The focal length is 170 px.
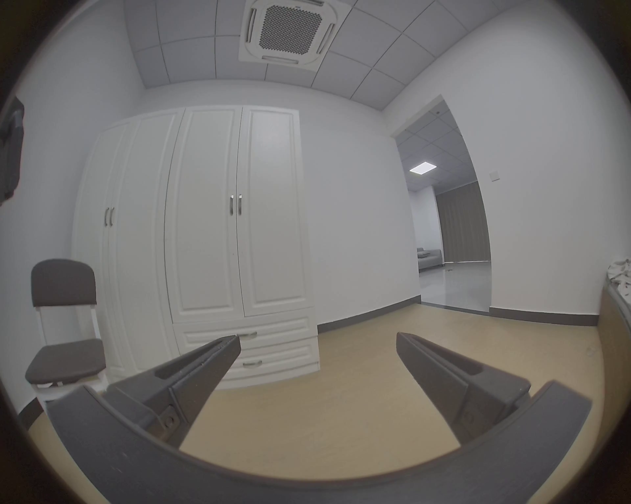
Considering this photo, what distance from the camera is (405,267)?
1.990 metres

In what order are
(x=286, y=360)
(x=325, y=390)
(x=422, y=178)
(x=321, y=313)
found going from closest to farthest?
1. (x=325, y=390)
2. (x=286, y=360)
3. (x=321, y=313)
4. (x=422, y=178)

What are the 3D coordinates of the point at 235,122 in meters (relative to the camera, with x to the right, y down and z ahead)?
(-0.510, -0.828, 0.853)

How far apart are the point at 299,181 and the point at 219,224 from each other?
52.4 centimetres

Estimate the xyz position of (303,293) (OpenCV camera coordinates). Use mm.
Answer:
(-71, 234, 954)

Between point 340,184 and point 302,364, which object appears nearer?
point 302,364

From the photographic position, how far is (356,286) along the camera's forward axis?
1.719m

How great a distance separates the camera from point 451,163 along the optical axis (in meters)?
3.445

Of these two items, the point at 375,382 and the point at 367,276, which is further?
the point at 367,276

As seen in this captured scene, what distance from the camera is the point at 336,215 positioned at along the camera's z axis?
1.666m

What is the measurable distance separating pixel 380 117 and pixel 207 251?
112.83 inches

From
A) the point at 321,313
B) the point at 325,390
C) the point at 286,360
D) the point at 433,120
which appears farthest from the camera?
the point at 433,120

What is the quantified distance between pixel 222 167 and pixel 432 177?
5636 mm

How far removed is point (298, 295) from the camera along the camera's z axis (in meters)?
0.944

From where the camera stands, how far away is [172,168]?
2.361 ft

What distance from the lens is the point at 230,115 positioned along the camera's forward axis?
0.839 m

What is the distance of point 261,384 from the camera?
837 millimetres

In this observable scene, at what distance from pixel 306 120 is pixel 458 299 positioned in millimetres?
2930

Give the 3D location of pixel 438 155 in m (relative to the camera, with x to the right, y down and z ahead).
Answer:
(2.927, -2.333, 3.195)

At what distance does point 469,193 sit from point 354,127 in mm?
5030

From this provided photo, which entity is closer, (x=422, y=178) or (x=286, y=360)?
(x=286, y=360)

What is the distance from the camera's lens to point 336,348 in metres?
1.238

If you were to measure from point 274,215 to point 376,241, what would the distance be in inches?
50.79
